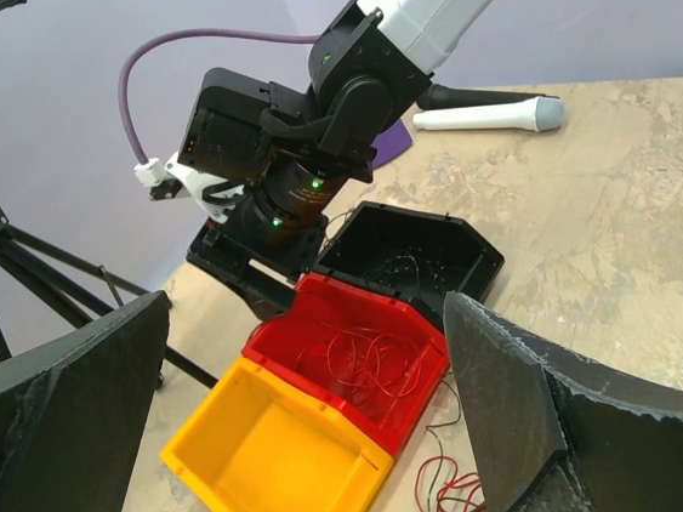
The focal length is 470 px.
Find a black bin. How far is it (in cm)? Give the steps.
Location: (413, 257)
Opposite edges: (345, 224), (487, 292)
Size in pixels = √((487 - 345)² + (292 - 224)²) = 157 px
Actual size ≈ 18.4 cm
Distance from the camera = focal length · actual size / size in pixels = 470 · 18.4 / 157 = 55.1 cm
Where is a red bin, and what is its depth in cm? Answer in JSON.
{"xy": [356, 348], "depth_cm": 53.7}
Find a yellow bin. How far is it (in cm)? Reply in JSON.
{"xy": [262, 447], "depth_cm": 49.3}
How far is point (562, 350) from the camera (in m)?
0.096
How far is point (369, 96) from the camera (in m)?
0.290
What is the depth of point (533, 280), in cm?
51.7
